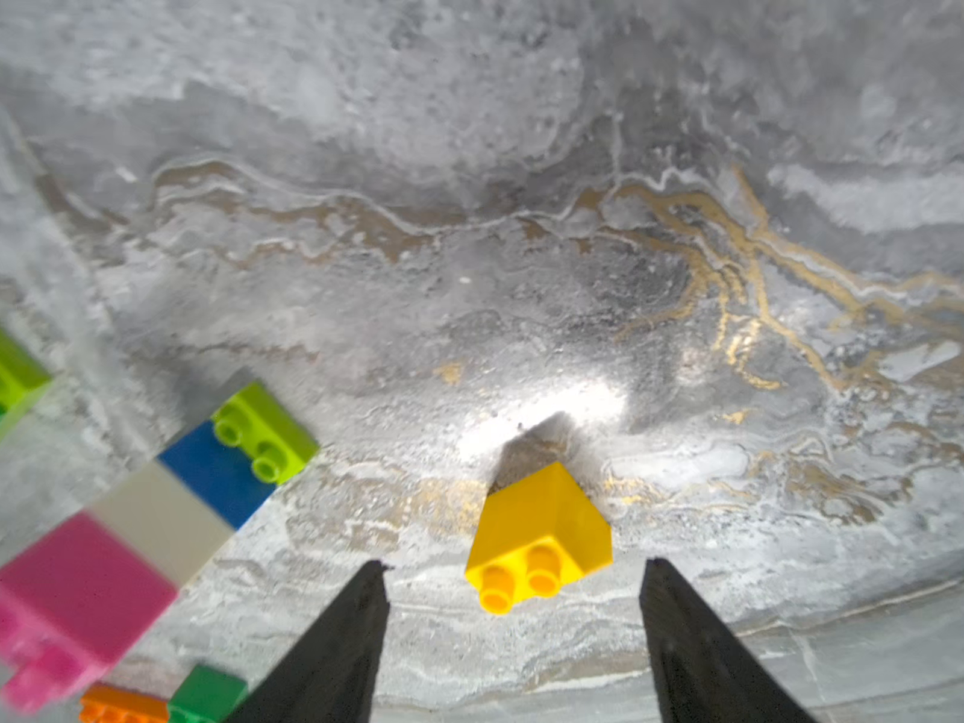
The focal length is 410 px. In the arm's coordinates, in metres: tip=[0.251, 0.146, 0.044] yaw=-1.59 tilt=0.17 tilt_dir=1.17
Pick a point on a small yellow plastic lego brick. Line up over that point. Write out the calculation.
Small yellow plastic lego brick: at (543, 540)
Going straight down, the gripper lands at: (533, 518)
Offset right in the picture ≈ 0.003 m
Offset up in the picture ≈ -0.002 m
Picture right, in the arm's axes = (cos(yaw), sin(yaw)) = (cos(-1.59), sin(-1.59)) = (-0.019, -1.000)
Picture up, in the arm's axes = (-sin(yaw), cos(yaw)) = (1.000, -0.019)
Move = offset right × picture right + offset up × picture up = 0.003 × (-0.019, -1.000) + (-0.002) × (1.000, -0.019) = (-0.002, -0.003) m
Target = tip + move = (0.251, 0.146) + (-0.002, -0.003) = (0.249, 0.143) m
Distance to move = √((-0.002)² + (-0.003)²) = 0.004 m
Lined up before the move (within 0.02 m)? 0.004 < 0.02, so yes
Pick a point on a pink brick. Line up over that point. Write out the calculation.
Pink brick: at (64, 608)
Going straight down, the gripper lands at: (533, 518)
Offset right in the picture ≈ -0.104 m
Offset up in the picture ≈ -0.004 m
Picture right, in the arm's axes = (cos(yaw), sin(yaw)) = (cos(-1.59), sin(-1.59)) = (-0.019, -1.000)
Picture up, in the arm's axes = (-sin(yaw), cos(yaw)) = (1.000, -0.019)
Move = offset right × picture right + offset up × picture up = -0.104 × (-0.019, -1.000) + (-0.004) × (1.000, -0.019) = (-0.002, 0.104) m
Target = tip + move = (0.251, 0.146) + (-0.002, 0.104) = (0.249, 0.250) m
Distance to move = √((-0.002)² + 0.104²) = 0.104 m
Lined up before the move (within 0.02 m)? 0.104 ≥ 0.02, so no
